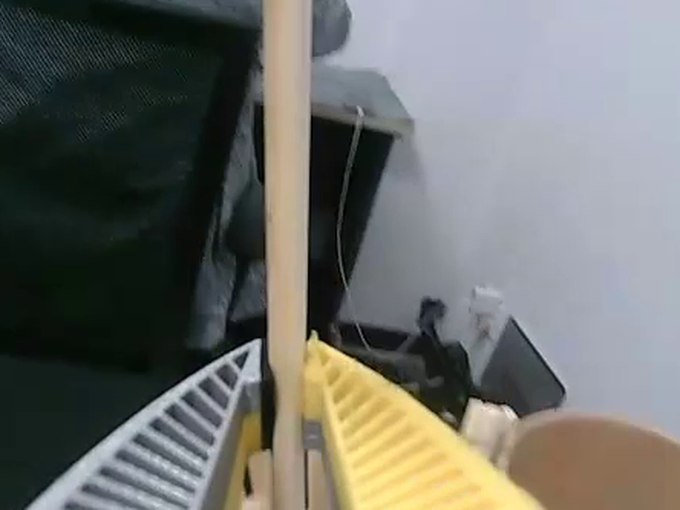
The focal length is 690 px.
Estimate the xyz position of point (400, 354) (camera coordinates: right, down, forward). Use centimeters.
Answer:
(15.3, 25.2, 177.7)

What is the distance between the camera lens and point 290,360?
5.20 inches

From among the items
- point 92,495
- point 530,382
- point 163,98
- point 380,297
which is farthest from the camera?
point 380,297

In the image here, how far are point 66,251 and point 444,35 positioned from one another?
1.147 metres

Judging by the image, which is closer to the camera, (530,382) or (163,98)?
(163,98)

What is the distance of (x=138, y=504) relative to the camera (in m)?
0.088

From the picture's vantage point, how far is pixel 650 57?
3.850 ft

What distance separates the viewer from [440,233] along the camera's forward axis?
68.08 inches

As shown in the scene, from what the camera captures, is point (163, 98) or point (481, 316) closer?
point (163, 98)

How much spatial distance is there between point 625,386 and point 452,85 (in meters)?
0.816

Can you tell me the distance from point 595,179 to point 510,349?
0.392 metres

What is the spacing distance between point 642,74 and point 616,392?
53.0cm

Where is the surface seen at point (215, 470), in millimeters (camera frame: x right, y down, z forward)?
(-17, 29, 95)

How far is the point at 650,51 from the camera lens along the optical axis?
3.856 feet

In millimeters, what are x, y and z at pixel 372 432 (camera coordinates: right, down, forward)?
(5, 26, 105)

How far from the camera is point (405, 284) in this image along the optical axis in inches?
70.50

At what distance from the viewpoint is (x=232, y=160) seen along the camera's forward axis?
747 millimetres

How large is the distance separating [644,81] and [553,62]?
29.0 cm

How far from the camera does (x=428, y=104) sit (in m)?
1.666

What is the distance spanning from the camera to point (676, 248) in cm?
106.1

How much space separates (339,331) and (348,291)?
0.354ft

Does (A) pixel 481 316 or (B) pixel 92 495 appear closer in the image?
(B) pixel 92 495

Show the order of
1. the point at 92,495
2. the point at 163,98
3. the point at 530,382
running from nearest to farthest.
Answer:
1. the point at 92,495
2. the point at 163,98
3. the point at 530,382
